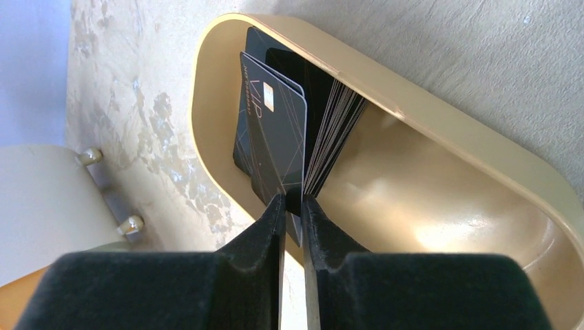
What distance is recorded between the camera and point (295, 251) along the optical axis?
160mm

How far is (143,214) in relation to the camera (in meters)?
0.425

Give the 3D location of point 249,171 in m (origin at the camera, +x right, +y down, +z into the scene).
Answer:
(-0.029, 0.001, 0.183)

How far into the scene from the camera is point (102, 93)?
36.9 cm

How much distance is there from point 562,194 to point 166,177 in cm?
33.2

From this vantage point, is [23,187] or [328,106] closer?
[328,106]

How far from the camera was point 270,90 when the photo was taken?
13.2 centimetres

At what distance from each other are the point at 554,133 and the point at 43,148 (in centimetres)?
52.2

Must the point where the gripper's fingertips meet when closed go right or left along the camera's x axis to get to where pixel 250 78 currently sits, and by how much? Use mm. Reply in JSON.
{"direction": "left", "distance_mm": 21}

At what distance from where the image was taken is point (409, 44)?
0.423 feet

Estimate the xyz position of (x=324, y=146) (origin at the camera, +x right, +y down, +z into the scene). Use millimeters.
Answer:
(13, -11, 141)

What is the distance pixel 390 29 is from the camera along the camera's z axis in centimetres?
13.2

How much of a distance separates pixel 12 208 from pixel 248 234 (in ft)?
1.300

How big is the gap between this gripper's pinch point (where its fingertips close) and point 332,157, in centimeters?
2.9

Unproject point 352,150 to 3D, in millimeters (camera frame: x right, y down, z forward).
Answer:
(30, -10, 162)

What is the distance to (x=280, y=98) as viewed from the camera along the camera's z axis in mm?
128

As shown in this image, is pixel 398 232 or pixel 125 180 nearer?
pixel 398 232

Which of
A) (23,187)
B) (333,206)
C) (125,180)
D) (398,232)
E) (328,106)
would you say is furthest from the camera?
(125,180)

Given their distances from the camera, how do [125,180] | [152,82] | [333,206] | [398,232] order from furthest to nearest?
[125,180], [152,82], [333,206], [398,232]

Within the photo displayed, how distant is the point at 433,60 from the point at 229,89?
110 mm

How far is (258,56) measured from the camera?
142 millimetres

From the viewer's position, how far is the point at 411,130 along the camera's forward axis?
0.450 ft

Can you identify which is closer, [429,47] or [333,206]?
[429,47]

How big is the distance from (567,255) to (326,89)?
10.7 cm

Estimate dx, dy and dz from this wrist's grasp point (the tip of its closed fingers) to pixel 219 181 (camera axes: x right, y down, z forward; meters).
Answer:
(-0.046, -0.008, 0.033)

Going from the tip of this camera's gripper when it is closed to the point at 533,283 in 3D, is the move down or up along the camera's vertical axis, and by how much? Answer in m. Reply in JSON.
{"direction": "down", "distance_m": 0.031}

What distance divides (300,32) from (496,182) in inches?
4.07
